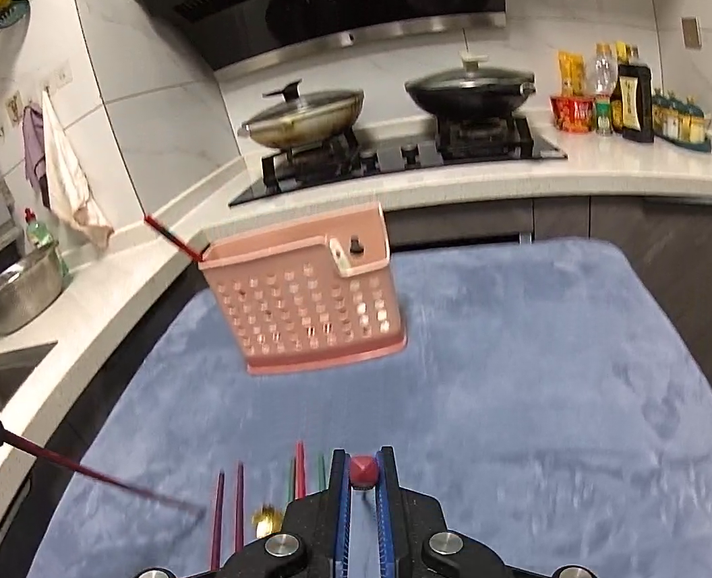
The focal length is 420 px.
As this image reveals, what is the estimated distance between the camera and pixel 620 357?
0.355 meters

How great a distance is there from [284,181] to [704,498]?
997mm

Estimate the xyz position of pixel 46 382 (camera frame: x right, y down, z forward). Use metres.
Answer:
(-0.435, 0.109, 0.459)

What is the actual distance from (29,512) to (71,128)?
2.698 feet

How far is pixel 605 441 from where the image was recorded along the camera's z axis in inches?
11.05

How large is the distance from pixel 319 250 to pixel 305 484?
8.13 inches

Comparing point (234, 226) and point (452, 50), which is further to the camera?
point (452, 50)

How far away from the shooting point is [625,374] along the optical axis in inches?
13.19

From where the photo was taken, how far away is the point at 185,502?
326mm

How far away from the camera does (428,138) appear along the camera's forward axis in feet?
3.699

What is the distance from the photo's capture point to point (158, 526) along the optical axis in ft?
1.002

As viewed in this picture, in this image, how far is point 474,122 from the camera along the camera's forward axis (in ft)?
3.062

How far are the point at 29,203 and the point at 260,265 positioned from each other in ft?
3.138

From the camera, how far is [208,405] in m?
0.437

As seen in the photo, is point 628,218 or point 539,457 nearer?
point 539,457

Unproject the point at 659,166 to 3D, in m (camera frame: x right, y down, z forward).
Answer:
(0.632, -0.294, 0.691)

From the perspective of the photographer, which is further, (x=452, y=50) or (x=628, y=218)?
(x=452, y=50)
